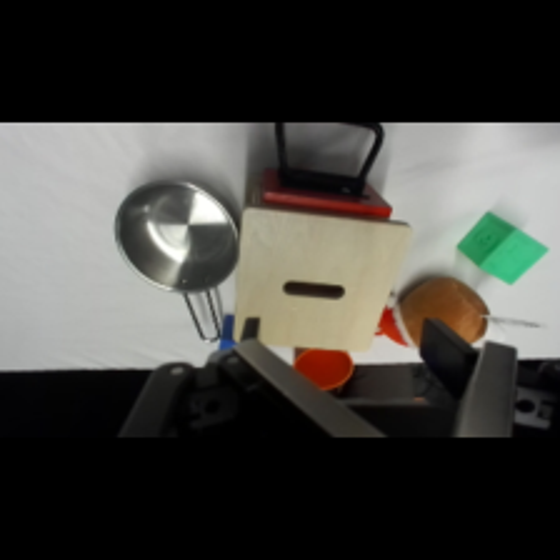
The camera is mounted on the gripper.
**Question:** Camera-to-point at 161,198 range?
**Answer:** Somewhere near 34.6 cm.

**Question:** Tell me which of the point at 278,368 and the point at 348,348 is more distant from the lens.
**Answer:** The point at 348,348 is further.

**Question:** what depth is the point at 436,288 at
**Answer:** Roughly 39.6 cm from the viewpoint.

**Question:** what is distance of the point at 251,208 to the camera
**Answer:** Around 25.2 cm.

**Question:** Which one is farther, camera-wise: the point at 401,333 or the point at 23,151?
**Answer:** The more distant is the point at 401,333.

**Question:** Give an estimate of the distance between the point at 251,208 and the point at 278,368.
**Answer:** I'd say 18.3 cm.

